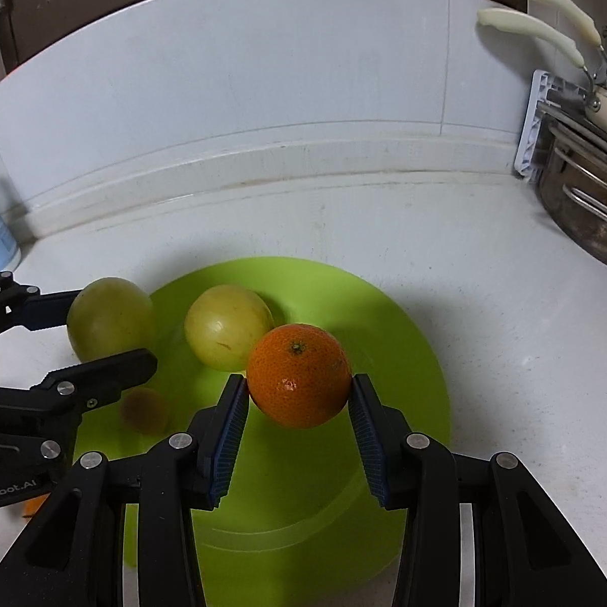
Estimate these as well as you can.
Suppose the orange at (297, 371) gets towed away from the green tomato at (110, 318). Which side of the orange at (297, 371) is at the front, left or right?

right

Reading the picture like a line of English text, which of the green tomato at (110, 318) or the orange at (297, 371) would you reach last?

the orange

